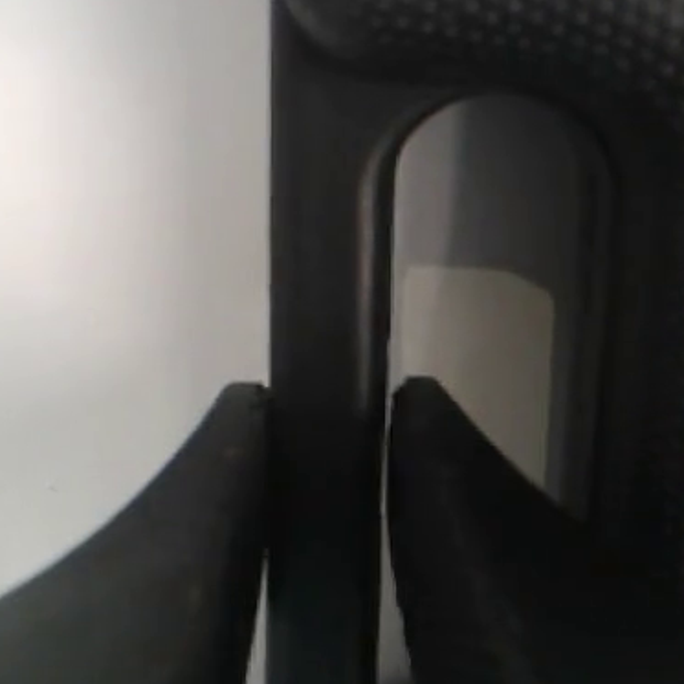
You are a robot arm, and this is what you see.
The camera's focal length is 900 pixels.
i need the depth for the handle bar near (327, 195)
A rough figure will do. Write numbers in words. ninety-nine millimetres
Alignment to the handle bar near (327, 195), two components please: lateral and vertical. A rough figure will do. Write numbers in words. one millimetre left / forty-two millimetres up
